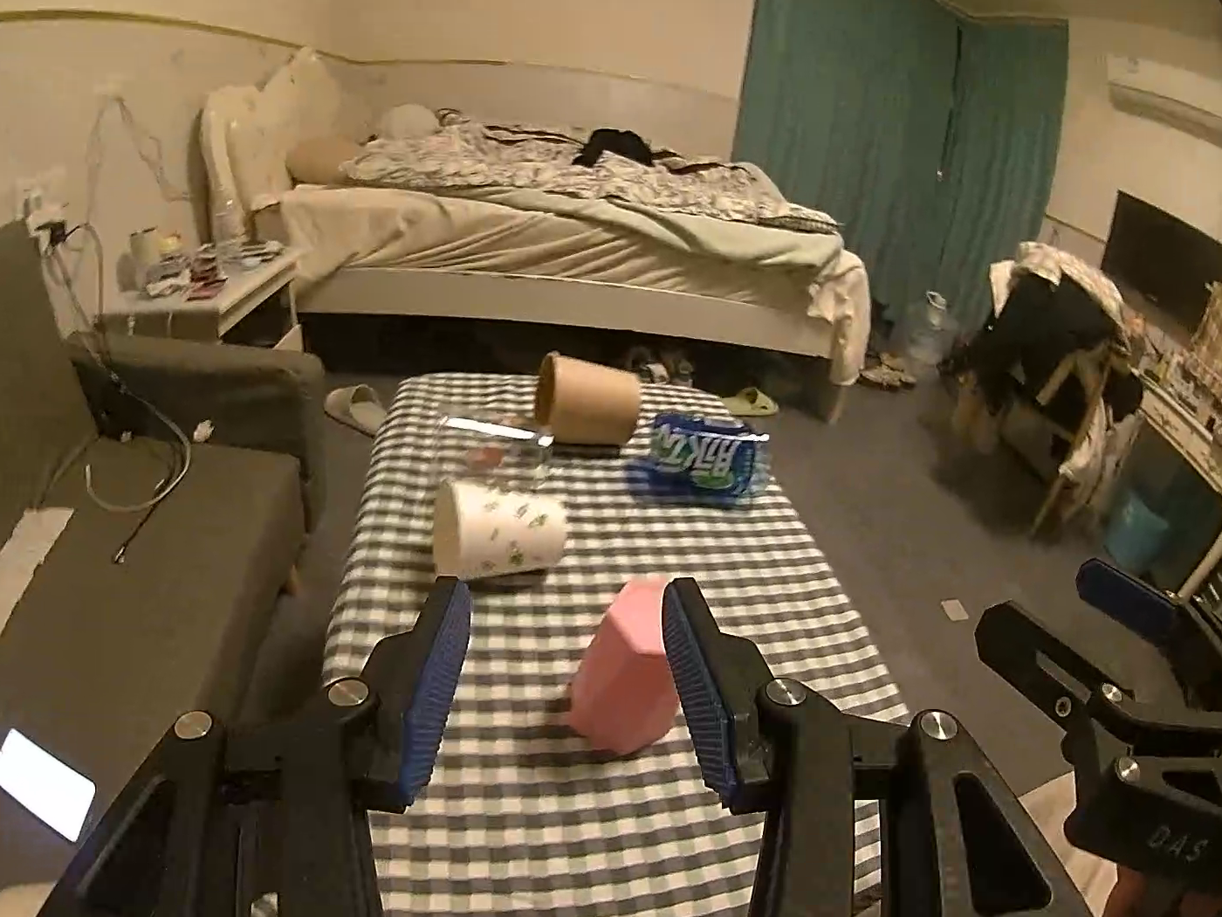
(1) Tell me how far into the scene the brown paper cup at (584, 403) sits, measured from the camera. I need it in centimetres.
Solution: 48.5 cm.
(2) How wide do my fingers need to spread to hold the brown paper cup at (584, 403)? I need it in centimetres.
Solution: 7.5 cm.
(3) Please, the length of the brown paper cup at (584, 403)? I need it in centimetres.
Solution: 10.7 cm.
